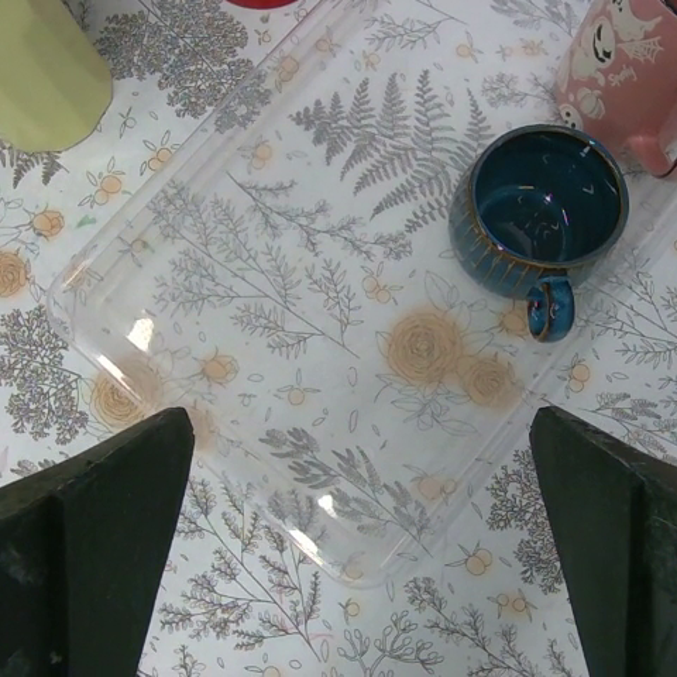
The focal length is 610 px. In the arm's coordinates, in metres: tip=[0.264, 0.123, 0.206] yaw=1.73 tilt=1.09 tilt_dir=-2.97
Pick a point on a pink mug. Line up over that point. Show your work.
Pink mug: at (663, 71)
Spot straight below the gripper: (372, 453)
Offset right in the picture ≈ 0.134 m
Offset up in the picture ≈ 0.165 m
Picture right, in the arm's axes = (cos(yaw), sin(yaw)) = (cos(1.73), sin(1.73)) = (-0.159, 0.987)
Picture up, in the arm's axes = (-sin(yaw), cos(yaw)) = (-0.987, -0.159)
Move = offset right * picture right + offset up * picture up = 0.134 * (-0.159, 0.987) + 0.165 * (-0.987, -0.159) = (-0.184, 0.106) m
New position = tip + move = (0.264, 0.123) + (-0.184, 0.106) = (0.080, 0.229) m
Length of the move = sqrt((-0.184)^2 + 0.106^2) = 0.212 m
Lined up already (within 0.02 m)? 0.212 >= 0.02, so no
